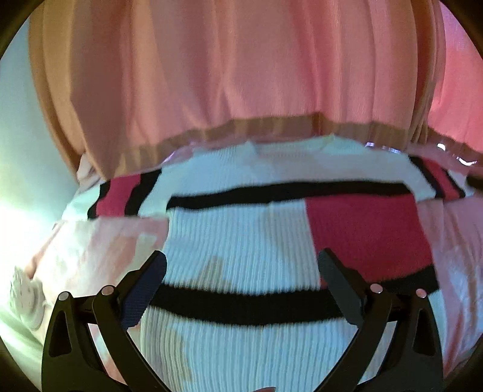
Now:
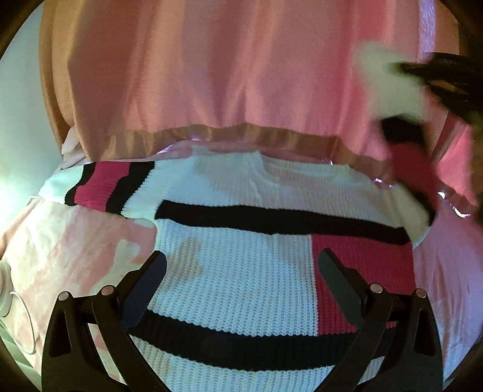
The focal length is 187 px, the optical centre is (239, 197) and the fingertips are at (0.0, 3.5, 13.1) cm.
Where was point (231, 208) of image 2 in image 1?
[230, 191]
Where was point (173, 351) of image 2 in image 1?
[187, 314]
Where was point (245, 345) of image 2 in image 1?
[251, 304]
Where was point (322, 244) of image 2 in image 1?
[317, 205]
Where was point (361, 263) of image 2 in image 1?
[359, 217]
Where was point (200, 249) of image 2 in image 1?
[206, 227]
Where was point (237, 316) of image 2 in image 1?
[242, 277]
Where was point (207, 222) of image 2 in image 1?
[211, 205]
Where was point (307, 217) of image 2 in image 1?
[300, 185]
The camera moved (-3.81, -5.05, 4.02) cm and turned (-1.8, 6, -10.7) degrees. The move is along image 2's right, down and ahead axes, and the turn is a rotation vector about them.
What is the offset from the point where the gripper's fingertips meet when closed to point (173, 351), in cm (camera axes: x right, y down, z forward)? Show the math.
In image 1: (187, 314)
Lens distortion: too large to triangulate
Depth by eye ≈ 15.6 cm
Right of the camera ≈ -8.0 cm
Down from the camera ≈ 18.4 cm
Offset = (right, down, depth) − fingertips = (-8.0, 18.4, 15.6) − (0.0, 3.5, 13.1) = (-8.0, 14.9, 2.5) cm
Between the fingers? no
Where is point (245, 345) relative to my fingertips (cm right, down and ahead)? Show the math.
In image 1: (251, 304)
Lens distortion: too large to triangulate
Depth by eye ≈ 17.2 cm
Right of the camera ≈ 0.7 cm
Down from the camera ≈ 17.6 cm
Offset = (right, down, depth) − fingertips = (0.7, 17.6, 17.2) − (0.0, 3.5, 13.1) = (0.7, 14.1, 4.1) cm
Between the fingers? no
